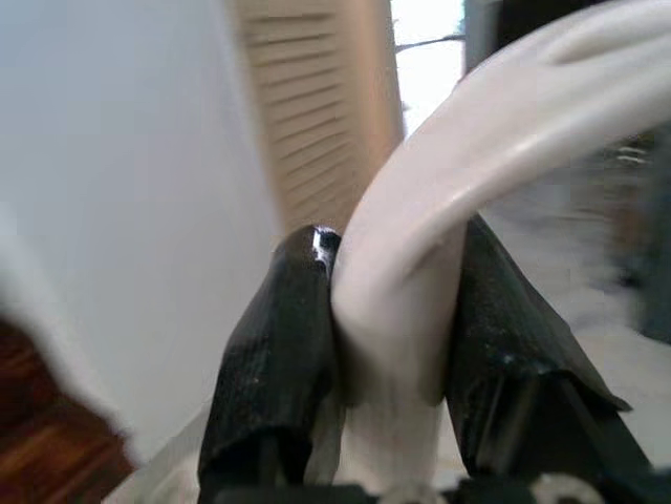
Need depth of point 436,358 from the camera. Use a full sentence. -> The distance from the camera to point 436,358 is 0.066 meters.
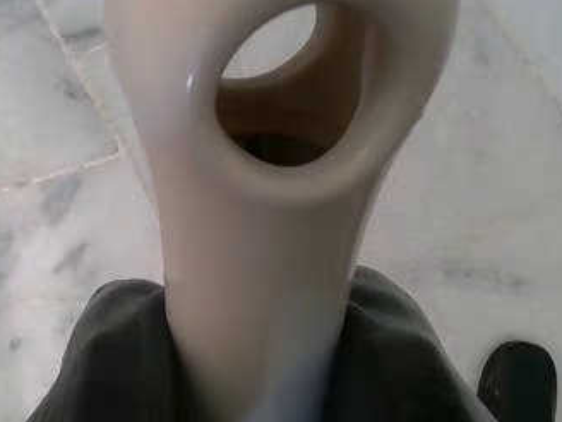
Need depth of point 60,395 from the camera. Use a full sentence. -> The distance from the camera to point 60,395 is 0.064 meters.
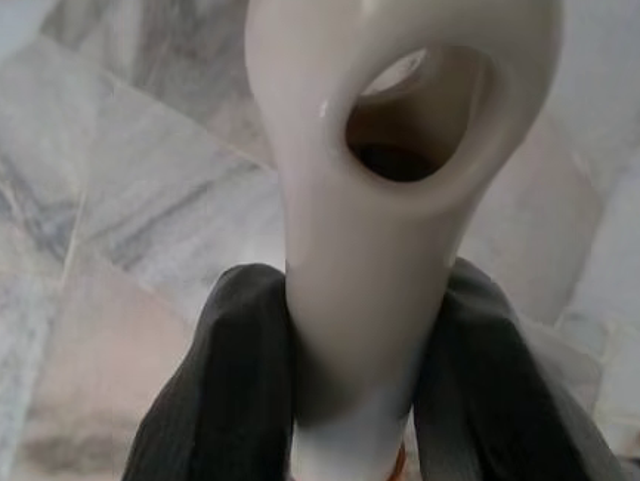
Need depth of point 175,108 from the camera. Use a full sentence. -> The distance from the camera to point 175,108 is 0.748 meters.
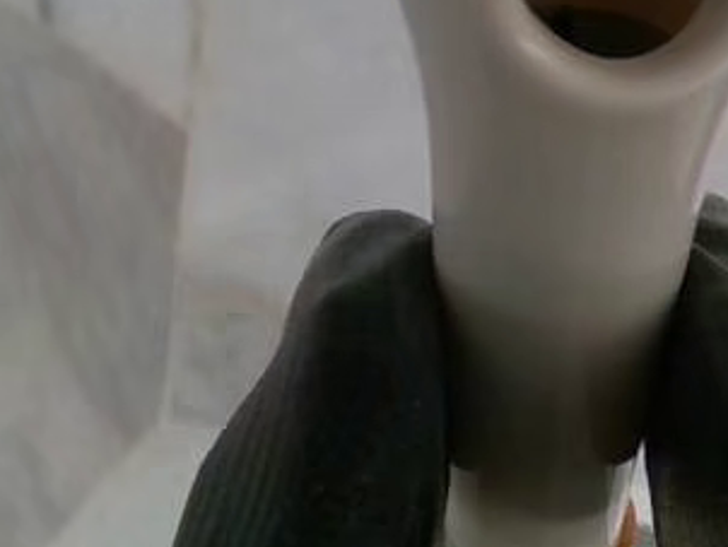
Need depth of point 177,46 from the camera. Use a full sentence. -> The distance from the camera to point 177,46 is 0.677 meters.
